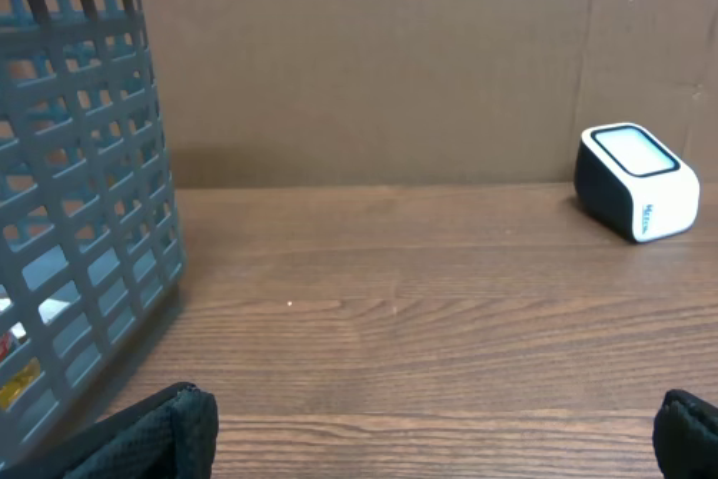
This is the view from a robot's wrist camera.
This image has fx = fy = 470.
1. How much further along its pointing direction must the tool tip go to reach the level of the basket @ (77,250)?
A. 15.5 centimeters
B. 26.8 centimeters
A. 15.5 centimeters
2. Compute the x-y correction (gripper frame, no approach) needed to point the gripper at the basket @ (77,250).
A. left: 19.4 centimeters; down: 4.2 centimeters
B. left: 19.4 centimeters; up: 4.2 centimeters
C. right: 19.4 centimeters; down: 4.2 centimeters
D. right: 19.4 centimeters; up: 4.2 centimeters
A. left: 19.4 centimeters; down: 4.2 centimeters
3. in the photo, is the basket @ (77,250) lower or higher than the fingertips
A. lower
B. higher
B. higher
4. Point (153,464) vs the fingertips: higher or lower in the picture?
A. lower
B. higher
A. lower
